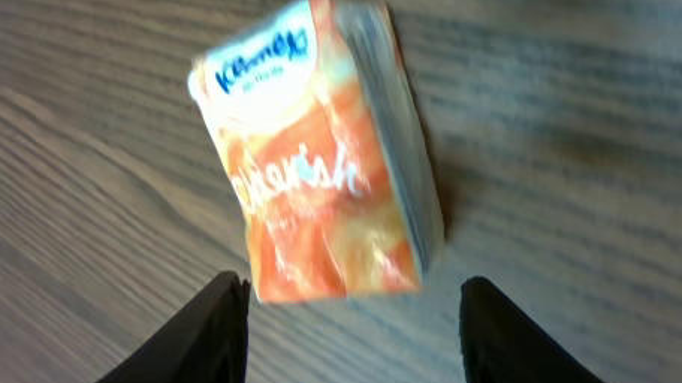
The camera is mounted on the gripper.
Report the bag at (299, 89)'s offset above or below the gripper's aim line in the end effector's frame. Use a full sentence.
From the hand camera's perspective, the bag is offset from the gripper centerline by 3.0 centimeters up.
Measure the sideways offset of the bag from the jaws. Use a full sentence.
The arm's lateral step to align the jaws with the bag is 1.6 centimeters left.
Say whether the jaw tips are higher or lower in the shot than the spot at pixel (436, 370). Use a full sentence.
In the shot, the jaw tips appear higher than the spot at pixel (436, 370).
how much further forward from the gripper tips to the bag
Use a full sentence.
The bag lies ahead of the gripper tips, along the gripper axis, by 3.7 centimeters.
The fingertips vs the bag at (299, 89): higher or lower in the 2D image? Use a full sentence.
The fingertips are lower in the 2D image.
